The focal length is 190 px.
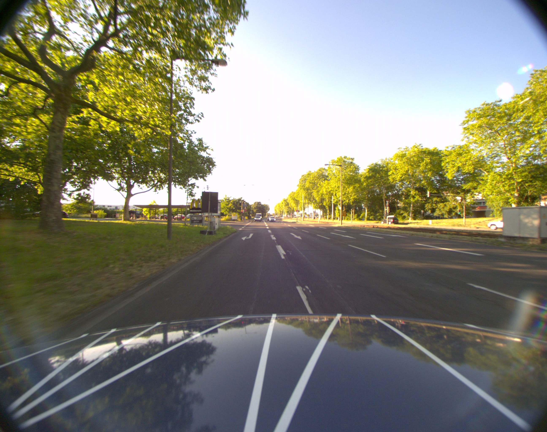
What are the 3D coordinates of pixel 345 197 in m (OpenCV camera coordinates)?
(20.64, -5.90, 55.46)

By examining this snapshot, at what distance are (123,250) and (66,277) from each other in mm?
2730

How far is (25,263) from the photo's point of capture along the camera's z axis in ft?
15.9

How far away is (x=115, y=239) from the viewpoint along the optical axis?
28.3 ft

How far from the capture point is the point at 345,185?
53.1m

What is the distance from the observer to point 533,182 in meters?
30.0

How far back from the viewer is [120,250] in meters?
7.00

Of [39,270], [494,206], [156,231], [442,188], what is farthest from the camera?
[442,188]

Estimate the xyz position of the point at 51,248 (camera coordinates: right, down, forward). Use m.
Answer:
(-7.16, 0.97, 6.16)

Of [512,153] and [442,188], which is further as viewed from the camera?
[442,188]

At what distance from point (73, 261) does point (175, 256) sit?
2.70 metres

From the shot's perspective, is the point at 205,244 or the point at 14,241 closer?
the point at 14,241

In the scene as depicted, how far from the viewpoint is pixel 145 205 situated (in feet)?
142

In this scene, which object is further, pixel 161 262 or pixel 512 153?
pixel 512 153

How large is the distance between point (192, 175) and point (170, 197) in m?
9.33

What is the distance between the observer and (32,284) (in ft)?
13.0

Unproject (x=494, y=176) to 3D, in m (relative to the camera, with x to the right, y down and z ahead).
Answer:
(34.18, -6.52, 29.83)

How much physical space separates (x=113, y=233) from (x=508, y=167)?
162 feet

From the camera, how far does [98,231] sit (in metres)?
10.1

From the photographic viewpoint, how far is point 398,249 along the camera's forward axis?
980 centimetres

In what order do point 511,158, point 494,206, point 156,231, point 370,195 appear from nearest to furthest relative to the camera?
point 156,231
point 511,158
point 494,206
point 370,195

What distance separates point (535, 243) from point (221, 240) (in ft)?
52.1

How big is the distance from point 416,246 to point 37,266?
50.1 ft
